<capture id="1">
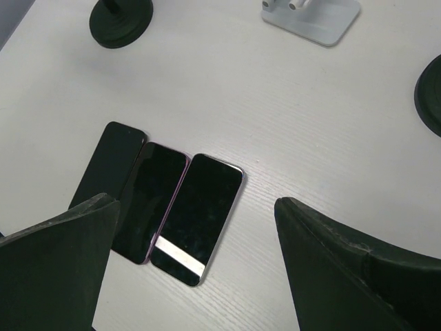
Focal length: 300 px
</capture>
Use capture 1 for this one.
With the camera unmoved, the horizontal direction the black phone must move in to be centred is right.
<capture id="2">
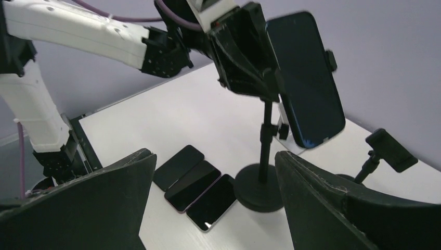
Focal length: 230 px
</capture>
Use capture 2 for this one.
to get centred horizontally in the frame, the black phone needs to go left.
